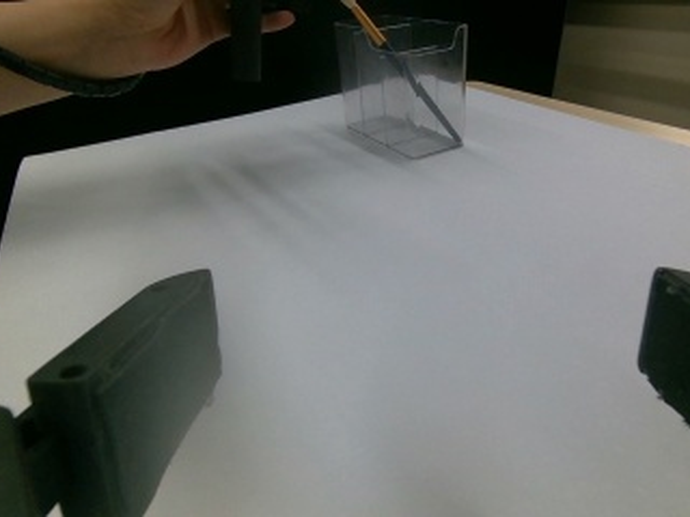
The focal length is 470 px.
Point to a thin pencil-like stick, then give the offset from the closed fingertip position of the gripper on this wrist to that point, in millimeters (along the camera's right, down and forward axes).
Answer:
(406, 70), offset (30, -154, 252)

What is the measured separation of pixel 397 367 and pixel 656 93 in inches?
58.34

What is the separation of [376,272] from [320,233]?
0.06 m

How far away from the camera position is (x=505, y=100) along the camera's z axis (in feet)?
1.68

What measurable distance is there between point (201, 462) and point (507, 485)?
4.36 inches

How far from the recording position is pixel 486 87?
63.7 cm

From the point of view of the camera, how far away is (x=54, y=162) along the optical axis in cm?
48.9

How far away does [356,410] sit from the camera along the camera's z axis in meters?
0.19

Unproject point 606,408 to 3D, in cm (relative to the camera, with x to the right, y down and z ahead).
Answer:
(10.0, 5.7, 17.0)

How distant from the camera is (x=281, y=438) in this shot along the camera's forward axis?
0.18 metres

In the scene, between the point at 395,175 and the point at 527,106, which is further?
the point at 527,106

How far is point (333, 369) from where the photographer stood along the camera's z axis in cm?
20.8

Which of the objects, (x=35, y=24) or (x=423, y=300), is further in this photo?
(x=35, y=24)

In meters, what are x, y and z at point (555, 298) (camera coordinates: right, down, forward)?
(0.106, 0.020, 0.227)

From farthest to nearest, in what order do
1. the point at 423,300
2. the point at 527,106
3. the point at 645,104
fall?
1. the point at 645,104
2. the point at 527,106
3. the point at 423,300

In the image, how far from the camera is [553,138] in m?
0.40

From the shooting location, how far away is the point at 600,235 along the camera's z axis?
0.27 metres

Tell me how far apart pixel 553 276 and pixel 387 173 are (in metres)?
0.18
